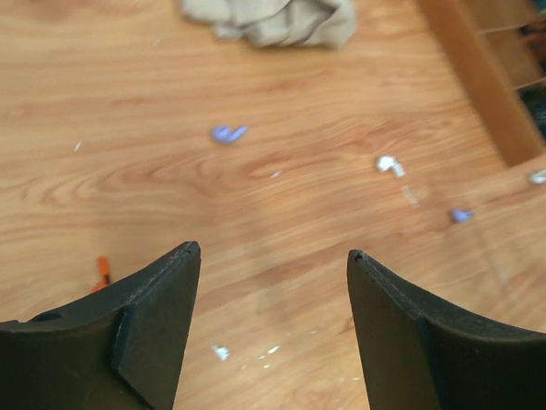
> What is the true 3D distance from the point at (10, 274) to the point at (264, 367), in cm? No need to be exact. Tell me briefly.
19 cm or so.
> Does the point at (10, 274) appear deeper in the image than the point at (194, 142)? (yes/no)
No.
> how far away is the point at (63, 369) from the camera in this shot
[cm] No need to be exact. Answer in a sentence.
Its depth is about 6 cm.
> Is the point at (14, 86) at less than 60 cm from the camera? (yes/no)
Yes.
> Please report the distance between the lens and the point at (118, 173). [cm] No need to be exact. Tell me briefly.
Depth: 28 cm.
> Please determine how far apart the point at (81, 305) and the point at (194, 142) are. [cm] No need to be exact. Answer in a sentence.
They're about 24 cm apart.
> Tell me the distance from the camera to the point at (81, 305). [cm] No need to be exact. Tell me briefly.
Roughly 8 cm from the viewpoint.
> How far away does the point at (264, 367) sit from the point where this was shot, in cm? No need to be exact. Tell me briefly.
28 cm, roughly.
